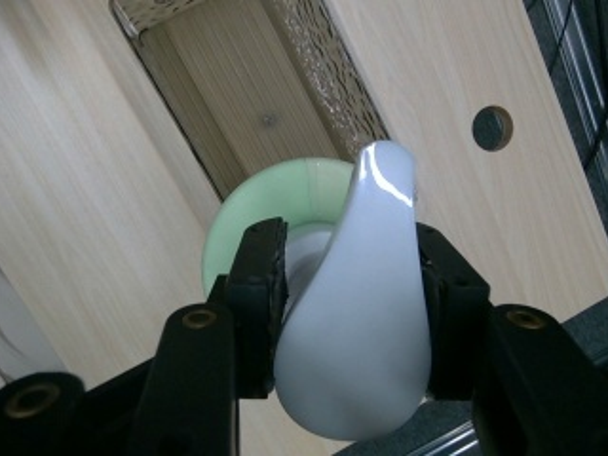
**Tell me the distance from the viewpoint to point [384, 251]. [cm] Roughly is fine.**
8

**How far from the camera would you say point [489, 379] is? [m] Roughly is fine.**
0.07

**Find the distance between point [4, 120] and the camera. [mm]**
379

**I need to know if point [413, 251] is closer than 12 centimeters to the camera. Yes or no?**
Yes

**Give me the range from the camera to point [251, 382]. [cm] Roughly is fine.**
8

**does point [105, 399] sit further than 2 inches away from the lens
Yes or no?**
Yes

